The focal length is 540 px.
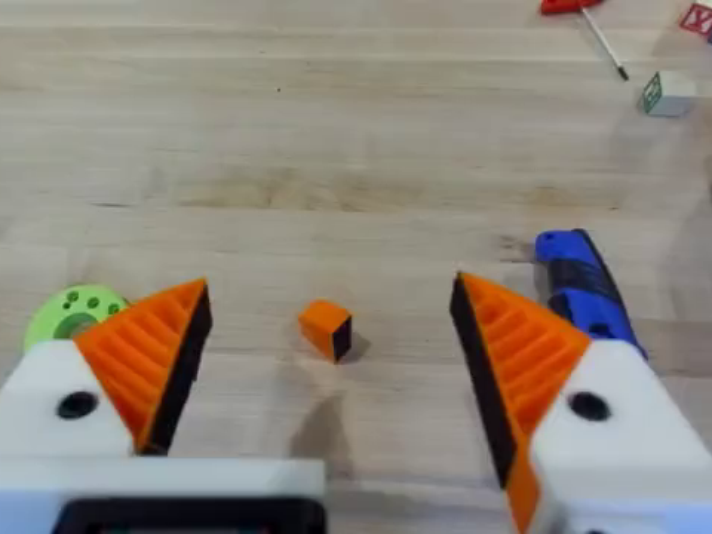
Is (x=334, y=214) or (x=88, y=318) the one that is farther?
(x=334, y=214)

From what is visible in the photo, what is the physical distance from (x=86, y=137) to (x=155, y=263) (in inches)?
6.60

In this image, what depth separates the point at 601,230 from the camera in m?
0.492

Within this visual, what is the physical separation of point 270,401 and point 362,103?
30.7 cm

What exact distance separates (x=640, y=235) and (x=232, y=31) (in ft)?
1.503

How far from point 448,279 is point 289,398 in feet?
0.547

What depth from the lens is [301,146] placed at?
526mm

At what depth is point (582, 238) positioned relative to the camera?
17.68 inches

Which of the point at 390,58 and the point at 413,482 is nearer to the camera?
the point at 413,482

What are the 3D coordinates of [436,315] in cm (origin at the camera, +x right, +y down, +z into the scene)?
(6.7, 4.0, 45.9)

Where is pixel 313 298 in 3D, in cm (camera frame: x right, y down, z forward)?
(-3.6, 2.7, 46.3)

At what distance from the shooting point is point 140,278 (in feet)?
1.534

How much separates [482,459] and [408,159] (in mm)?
272

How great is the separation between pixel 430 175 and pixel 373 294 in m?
0.131

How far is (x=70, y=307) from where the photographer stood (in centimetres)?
43.4

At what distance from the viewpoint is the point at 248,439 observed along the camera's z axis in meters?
0.415

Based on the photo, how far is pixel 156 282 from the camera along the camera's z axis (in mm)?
466

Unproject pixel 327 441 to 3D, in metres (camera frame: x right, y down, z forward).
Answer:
(-0.023, 0.134, 0.417)

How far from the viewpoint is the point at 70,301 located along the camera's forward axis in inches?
17.41

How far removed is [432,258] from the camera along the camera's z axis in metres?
0.479

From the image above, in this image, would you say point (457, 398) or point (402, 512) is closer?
point (402, 512)

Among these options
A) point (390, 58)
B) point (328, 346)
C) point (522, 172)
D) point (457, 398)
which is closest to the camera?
point (328, 346)

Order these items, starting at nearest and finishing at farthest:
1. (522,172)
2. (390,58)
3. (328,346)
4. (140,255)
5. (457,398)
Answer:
(328,346) → (457,398) → (140,255) → (522,172) → (390,58)
